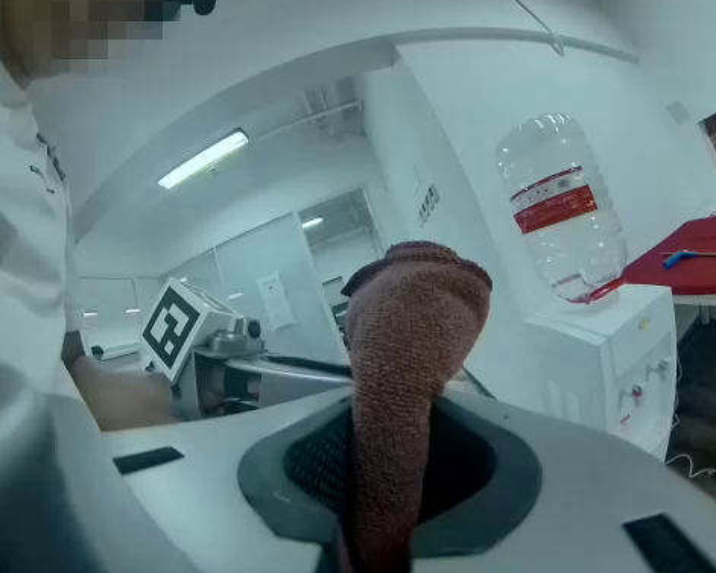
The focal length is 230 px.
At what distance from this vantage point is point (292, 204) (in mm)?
2762

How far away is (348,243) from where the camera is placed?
3.10 metres

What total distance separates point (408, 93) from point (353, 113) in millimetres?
1988

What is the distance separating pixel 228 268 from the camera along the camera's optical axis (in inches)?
114.26

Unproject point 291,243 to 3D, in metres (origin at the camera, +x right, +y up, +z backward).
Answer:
(-0.834, 0.518, -2.808)

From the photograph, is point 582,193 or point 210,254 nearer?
point 582,193

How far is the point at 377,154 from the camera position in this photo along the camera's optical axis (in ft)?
7.92

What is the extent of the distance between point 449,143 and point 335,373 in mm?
917

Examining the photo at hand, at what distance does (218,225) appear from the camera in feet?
9.40

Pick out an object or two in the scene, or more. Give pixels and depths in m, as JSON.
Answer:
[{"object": "cloth", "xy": [412, 324], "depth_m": 0.073}]

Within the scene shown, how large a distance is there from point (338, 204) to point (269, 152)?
3.881 feet

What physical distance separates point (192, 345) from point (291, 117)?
9.808 feet

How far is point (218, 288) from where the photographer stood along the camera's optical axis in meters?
2.93

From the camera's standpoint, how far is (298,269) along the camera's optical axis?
2811mm

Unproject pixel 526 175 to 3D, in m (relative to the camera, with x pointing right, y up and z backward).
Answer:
(0.362, 0.244, -0.384)

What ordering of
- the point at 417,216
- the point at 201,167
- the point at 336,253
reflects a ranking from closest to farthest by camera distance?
the point at 417,216 → the point at 201,167 → the point at 336,253

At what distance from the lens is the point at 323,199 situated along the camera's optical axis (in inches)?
107.13

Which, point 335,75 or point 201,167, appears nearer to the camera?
point 335,75
